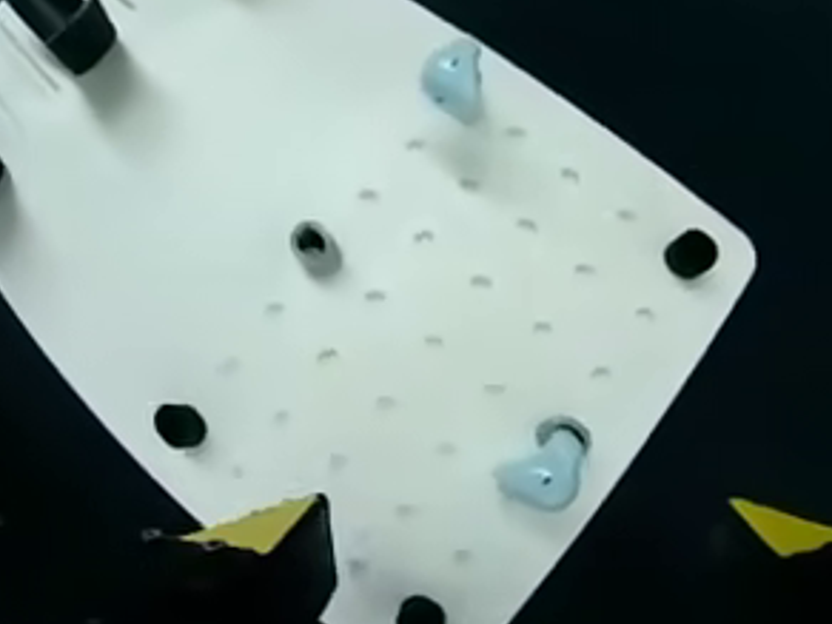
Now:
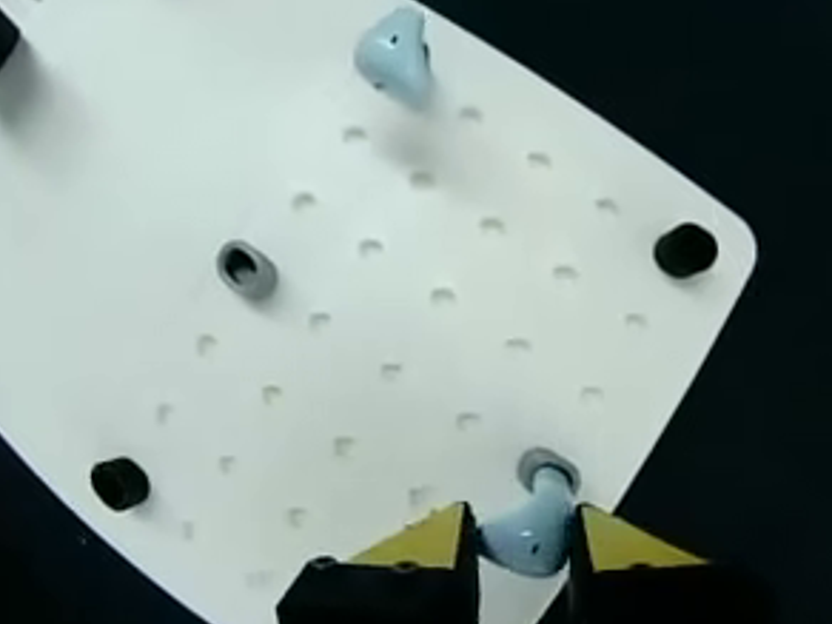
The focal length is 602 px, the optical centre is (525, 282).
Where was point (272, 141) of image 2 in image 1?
[343, 144]
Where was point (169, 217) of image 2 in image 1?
[248, 202]
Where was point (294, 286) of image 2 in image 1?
[355, 266]
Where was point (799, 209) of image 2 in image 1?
[803, 234]
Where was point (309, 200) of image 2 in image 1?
[372, 196]
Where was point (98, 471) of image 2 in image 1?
[161, 413]
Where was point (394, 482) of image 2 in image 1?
[426, 438]
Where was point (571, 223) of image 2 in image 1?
[593, 228]
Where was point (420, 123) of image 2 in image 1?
[471, 138]
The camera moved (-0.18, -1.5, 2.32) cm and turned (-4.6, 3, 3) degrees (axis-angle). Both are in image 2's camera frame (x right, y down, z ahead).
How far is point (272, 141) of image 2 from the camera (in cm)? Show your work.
In image 1: (343, 144)
Lens distortion: too large to triangulate
Estimated depth: about 13.3 cm
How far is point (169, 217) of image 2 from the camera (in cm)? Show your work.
In image 1: (248, 202)
Lens distortion: too large to triangulate
Estimated depth: about 12.6 cm
